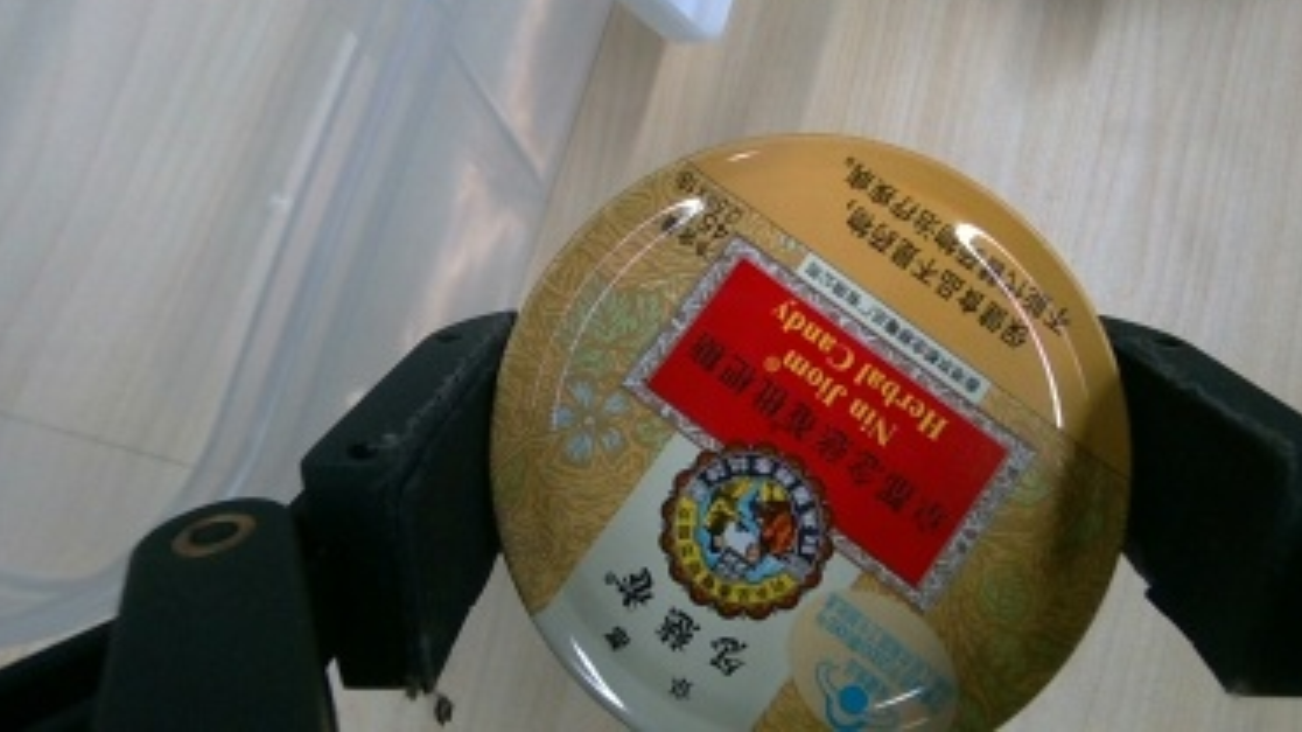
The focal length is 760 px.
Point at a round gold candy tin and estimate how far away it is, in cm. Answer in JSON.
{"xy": [813, 436], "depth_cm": 7.9}
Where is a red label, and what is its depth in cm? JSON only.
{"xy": [771, 376], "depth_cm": 7.9}
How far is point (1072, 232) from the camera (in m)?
0.21
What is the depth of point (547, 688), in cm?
18.6
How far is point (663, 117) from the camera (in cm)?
21.4
